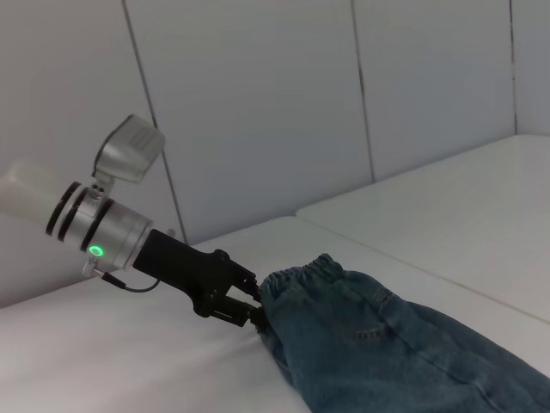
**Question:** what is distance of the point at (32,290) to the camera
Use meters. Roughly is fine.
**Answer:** 0.80 m.

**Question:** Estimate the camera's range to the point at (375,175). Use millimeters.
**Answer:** Roughly 1006 mm.

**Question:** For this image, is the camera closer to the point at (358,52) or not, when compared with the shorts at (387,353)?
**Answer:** No

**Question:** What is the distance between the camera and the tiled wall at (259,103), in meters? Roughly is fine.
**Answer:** The tiled wall at (259,103) sits about 0.87 m away.

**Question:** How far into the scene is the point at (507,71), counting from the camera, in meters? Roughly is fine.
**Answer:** I'd say 1.07 m.

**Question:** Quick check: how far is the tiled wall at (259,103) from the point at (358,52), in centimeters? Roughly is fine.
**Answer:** I'd say 20 cm.

